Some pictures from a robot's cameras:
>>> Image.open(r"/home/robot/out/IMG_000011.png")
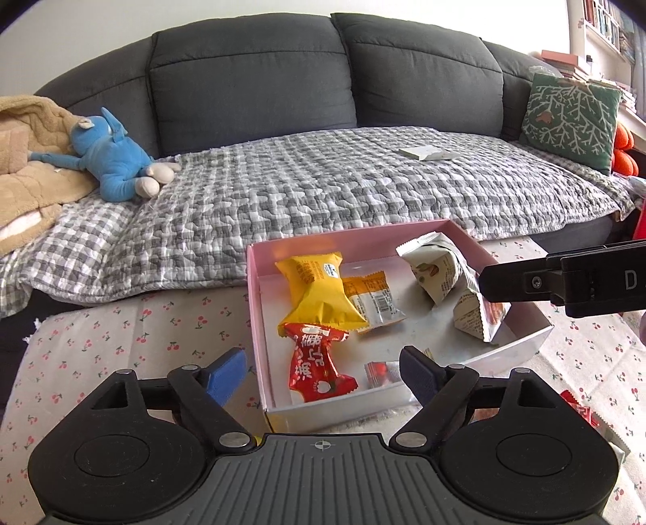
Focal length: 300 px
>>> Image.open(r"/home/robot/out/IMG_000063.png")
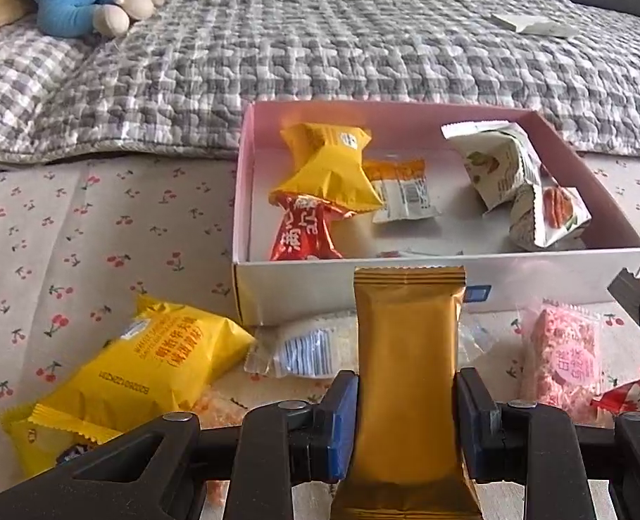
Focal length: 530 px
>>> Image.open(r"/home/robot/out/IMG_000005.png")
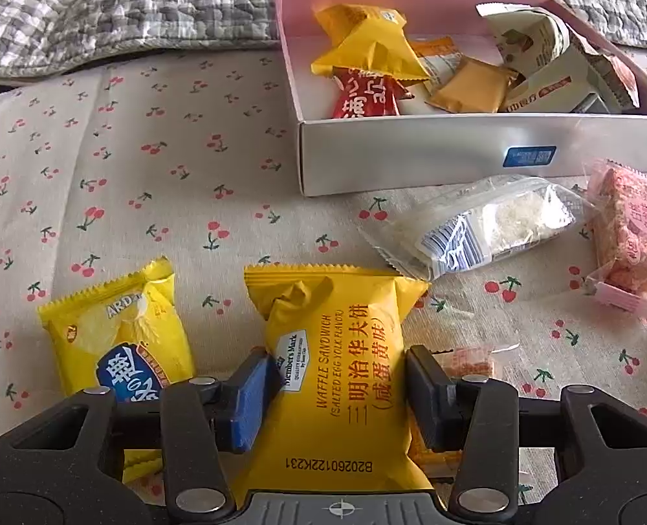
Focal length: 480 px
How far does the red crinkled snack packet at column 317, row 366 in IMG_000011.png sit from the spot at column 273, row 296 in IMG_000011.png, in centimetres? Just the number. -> 13
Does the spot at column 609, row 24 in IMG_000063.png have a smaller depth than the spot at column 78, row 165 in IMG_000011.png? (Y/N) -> N
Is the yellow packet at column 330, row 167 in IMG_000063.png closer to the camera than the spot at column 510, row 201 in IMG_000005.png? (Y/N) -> N
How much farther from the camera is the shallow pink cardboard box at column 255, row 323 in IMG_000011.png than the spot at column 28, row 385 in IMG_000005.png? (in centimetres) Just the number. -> 5
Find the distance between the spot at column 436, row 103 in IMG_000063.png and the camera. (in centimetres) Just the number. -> 45
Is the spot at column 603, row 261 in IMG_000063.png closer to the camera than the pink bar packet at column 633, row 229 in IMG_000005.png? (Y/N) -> N
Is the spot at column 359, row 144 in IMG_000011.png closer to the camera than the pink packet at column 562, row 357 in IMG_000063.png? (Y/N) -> N
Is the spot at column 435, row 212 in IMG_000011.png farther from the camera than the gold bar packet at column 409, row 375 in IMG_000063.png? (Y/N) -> Y
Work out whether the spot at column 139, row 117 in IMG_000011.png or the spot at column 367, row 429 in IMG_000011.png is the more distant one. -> spot at column 139, row 117 in IMG_000011.png
